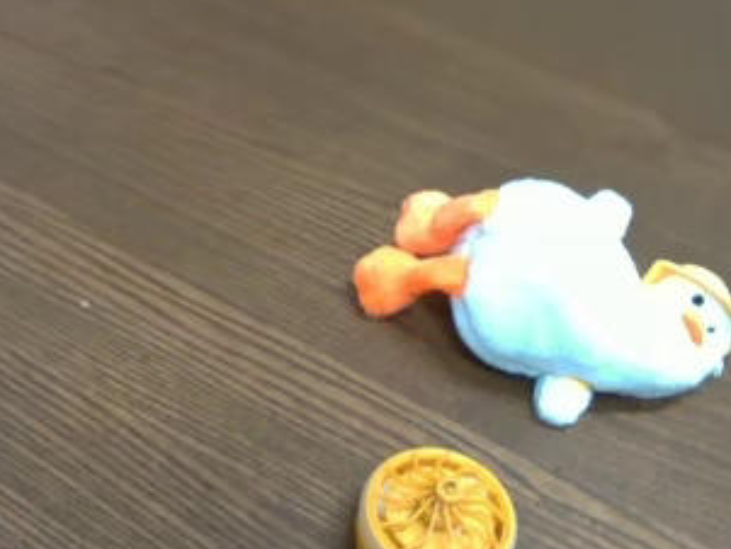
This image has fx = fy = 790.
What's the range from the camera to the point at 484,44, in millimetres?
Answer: Approximately 613 mm.
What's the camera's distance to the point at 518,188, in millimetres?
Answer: Around 327 mm.
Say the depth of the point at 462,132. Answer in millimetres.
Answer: 500 mm from the camera.
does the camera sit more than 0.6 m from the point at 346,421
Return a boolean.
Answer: False
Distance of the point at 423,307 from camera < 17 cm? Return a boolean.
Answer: False
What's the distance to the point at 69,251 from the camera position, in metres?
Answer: The camera is 0.345 m from the point at 69,251.
